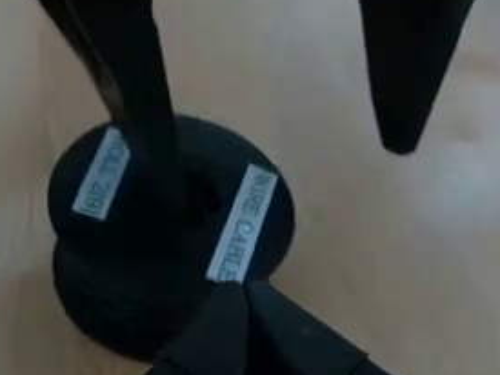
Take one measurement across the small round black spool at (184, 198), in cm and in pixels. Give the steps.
Real span ≈ 7.1 cm
Edges: (56, 288), (256, 149)
Apparent span = √((256 − 56)² + (288 − 149)²) = 244 px
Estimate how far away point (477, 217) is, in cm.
22.0
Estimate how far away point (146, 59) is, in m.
0.13
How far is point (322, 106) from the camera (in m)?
0.25
